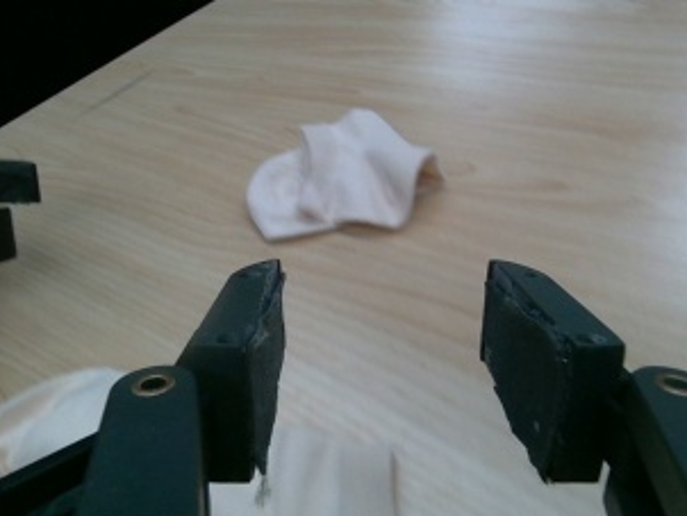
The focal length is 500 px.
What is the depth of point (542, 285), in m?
0.09
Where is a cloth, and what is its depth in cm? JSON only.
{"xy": [351, 178], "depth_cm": 26.7}
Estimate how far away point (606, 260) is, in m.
0.22
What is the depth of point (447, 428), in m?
0.18
